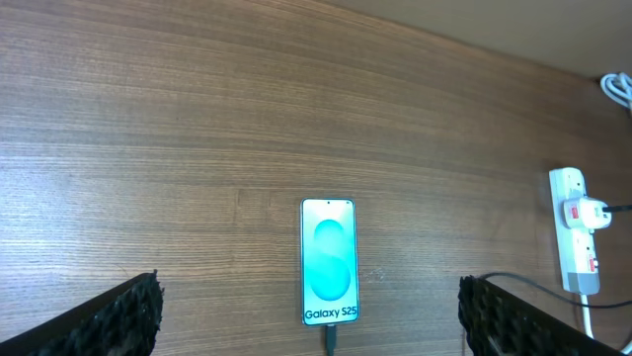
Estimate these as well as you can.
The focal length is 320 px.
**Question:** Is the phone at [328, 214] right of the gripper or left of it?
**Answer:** right

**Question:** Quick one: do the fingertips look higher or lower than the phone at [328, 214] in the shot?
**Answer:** lower

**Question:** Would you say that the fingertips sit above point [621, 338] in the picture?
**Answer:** yes

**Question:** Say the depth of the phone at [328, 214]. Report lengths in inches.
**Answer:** 15.5

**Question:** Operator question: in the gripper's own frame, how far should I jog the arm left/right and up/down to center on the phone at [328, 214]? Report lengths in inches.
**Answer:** 0.6 right and 5.5 down

